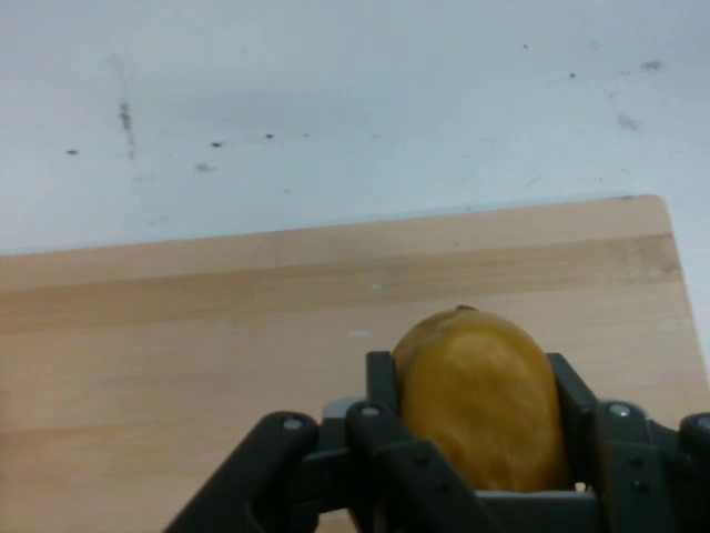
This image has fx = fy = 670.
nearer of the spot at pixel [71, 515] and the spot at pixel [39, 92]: spot at pixel [71, 515]
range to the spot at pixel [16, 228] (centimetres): 36
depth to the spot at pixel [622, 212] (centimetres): 33
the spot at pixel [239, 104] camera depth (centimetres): 37
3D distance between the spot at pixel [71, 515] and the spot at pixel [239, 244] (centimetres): 15
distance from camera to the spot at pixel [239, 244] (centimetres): 34
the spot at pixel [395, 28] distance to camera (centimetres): 38
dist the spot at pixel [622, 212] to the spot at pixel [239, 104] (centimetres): 21
